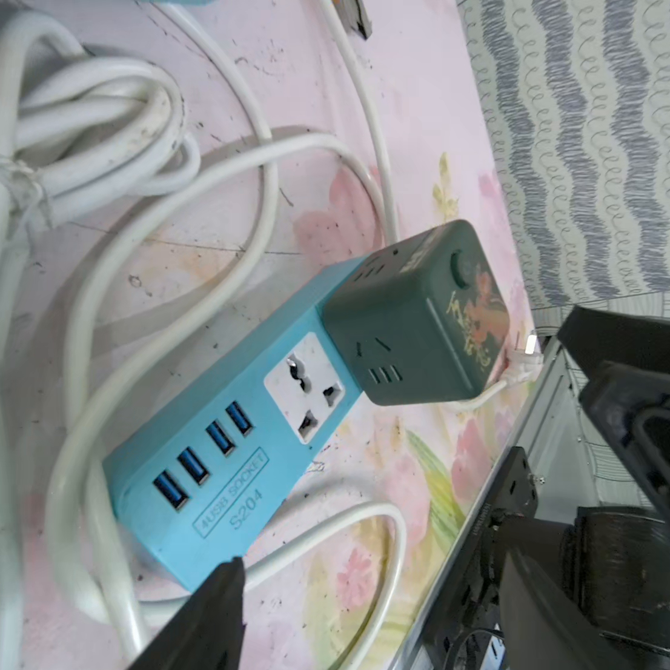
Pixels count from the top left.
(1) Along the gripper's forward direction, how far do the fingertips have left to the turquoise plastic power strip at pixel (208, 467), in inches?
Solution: 1.8 inches.
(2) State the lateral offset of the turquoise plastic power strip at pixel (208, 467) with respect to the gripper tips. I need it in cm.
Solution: It's 5.7 centimeters to the left.
